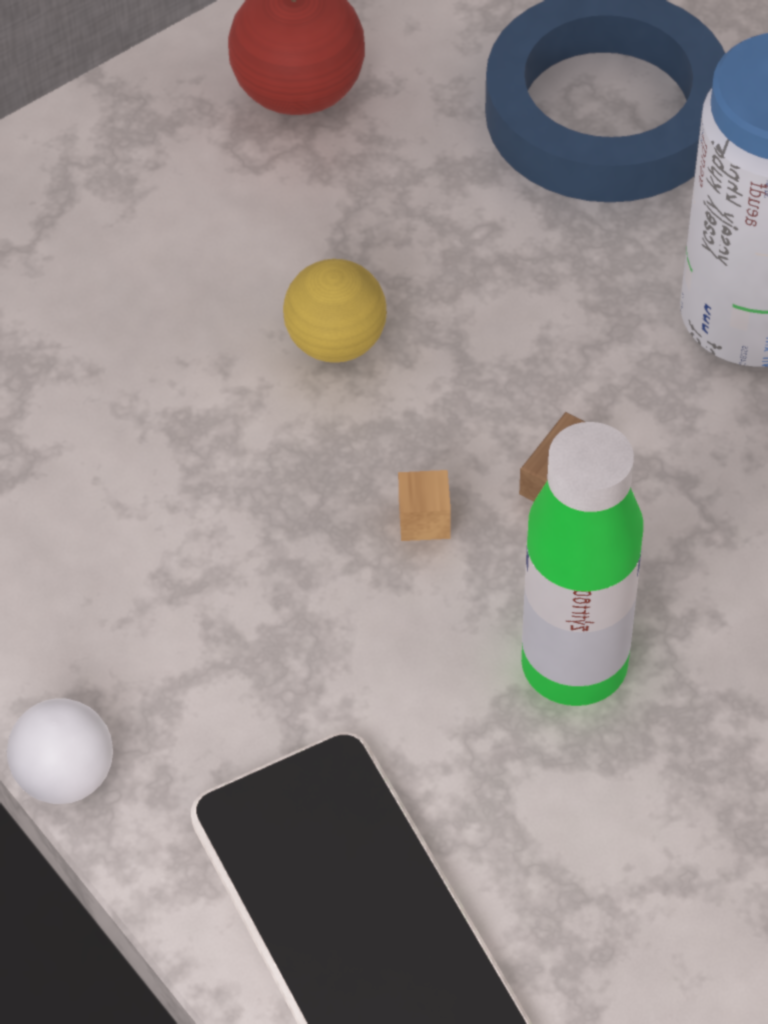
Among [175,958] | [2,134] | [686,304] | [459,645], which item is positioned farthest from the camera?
[2,134]

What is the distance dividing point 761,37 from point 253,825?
0.366 meters

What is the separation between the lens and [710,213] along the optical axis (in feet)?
3.522

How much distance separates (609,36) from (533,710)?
360mm

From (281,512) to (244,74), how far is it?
0.725ft

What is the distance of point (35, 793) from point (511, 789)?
0.180 meters

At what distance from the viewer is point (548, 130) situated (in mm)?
1186

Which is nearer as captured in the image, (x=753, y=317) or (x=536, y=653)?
(x=536, y=653)

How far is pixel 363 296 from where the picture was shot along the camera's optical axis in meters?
1.113

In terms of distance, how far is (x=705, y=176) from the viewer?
3.492 feet

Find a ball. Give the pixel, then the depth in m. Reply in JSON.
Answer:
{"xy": [334, 310], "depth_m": 1.108}

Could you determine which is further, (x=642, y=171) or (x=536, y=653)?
(x=642, y=171)

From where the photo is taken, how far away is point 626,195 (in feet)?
3.902

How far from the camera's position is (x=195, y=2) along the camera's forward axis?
176.2cm

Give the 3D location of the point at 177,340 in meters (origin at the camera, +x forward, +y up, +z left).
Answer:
(1.151, 0.074, 0.089)

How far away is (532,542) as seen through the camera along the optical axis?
974 mm

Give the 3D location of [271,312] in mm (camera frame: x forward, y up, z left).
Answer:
(1159, 87, 49)

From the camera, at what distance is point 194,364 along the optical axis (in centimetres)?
114.3
